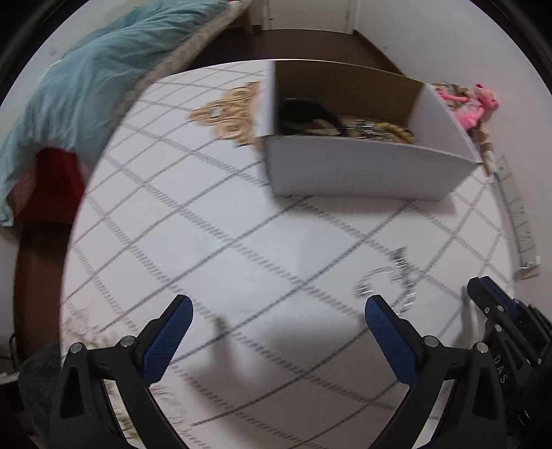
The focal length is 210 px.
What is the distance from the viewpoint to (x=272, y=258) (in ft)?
0.527

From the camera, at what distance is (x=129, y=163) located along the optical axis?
0.672 feet

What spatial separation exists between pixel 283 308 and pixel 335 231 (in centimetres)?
7.3

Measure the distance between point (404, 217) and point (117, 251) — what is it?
0.910 ft

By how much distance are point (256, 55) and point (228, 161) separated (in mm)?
1507

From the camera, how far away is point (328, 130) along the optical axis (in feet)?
0.661

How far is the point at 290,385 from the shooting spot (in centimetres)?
12.7

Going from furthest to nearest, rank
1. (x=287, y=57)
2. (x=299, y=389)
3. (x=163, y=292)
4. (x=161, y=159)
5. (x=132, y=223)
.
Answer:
1. (x=287, y=57)
2. (x=161, y=159)
3. (x=132, y=223)
4. (x=163, y=292)
5. (x=299, y=389)

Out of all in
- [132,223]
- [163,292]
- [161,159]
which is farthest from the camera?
[161,159]

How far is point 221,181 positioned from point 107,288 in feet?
0.518

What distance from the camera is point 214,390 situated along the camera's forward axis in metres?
0.126

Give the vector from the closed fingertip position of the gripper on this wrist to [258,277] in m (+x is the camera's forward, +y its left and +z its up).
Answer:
(0.025, 0.014, 0.002)

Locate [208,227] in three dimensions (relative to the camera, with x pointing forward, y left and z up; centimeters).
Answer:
(17.1, 5.8, 0.6)

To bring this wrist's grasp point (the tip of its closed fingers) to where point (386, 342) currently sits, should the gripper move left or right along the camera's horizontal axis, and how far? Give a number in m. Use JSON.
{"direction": "right", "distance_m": 0.052}

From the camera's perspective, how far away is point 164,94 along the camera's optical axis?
10.14 inches

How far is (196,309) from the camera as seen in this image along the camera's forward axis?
14.8 centimetres

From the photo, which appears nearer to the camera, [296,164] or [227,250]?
[296,164]

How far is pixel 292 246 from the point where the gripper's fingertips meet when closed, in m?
0.043

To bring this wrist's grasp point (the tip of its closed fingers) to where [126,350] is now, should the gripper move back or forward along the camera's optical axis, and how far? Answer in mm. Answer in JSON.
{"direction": "back", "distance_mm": 74}

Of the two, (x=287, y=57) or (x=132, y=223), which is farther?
(x=287, y=57)

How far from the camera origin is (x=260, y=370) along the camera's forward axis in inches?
5.19

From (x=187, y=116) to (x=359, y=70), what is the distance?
21.3cm

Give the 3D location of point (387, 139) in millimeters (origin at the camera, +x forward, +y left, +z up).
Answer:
(195, -121, 105)

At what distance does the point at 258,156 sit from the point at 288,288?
0.126 m

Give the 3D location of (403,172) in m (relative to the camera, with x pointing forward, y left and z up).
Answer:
(0.137, -0.096, 0.047)

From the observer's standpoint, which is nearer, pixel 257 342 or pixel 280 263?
pixel 257 342

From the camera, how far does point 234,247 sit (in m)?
0.165
